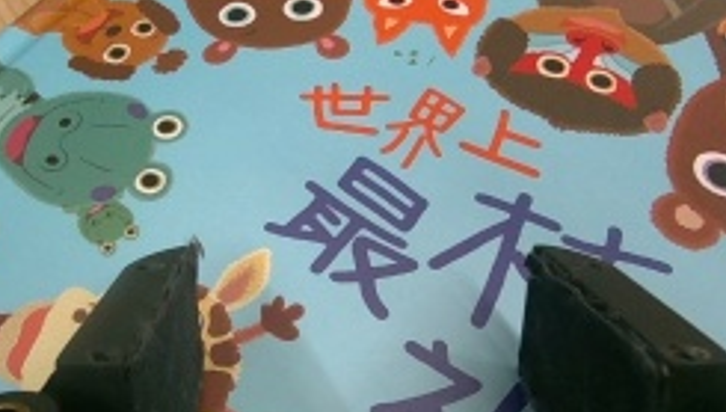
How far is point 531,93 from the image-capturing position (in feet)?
0.481

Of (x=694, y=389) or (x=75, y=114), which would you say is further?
(x=75, y=114)

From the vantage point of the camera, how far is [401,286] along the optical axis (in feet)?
0.382

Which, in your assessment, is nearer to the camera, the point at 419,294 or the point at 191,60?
the point at 419,294

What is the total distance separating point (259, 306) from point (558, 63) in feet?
0.294

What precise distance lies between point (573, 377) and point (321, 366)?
1.66 inches

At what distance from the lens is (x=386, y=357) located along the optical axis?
108 millimetres

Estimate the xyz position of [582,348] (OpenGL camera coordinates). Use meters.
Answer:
(0.026, -0.017, -0.078)

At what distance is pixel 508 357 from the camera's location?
0.360ft

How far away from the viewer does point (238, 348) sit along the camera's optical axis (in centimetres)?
10.7

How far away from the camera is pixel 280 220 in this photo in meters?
0.123

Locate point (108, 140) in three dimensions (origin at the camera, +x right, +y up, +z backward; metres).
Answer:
(-0.053, 0.014, -0.132)

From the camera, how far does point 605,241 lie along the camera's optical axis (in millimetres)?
125

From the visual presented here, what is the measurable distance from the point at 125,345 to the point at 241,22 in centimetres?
11.0

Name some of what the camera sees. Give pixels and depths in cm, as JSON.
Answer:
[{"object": "cover", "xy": [425, 125], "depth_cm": 13.9}]

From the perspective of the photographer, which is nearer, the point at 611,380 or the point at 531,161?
the point at 611,380

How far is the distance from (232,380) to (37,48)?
95mm

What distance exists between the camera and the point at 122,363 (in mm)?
59
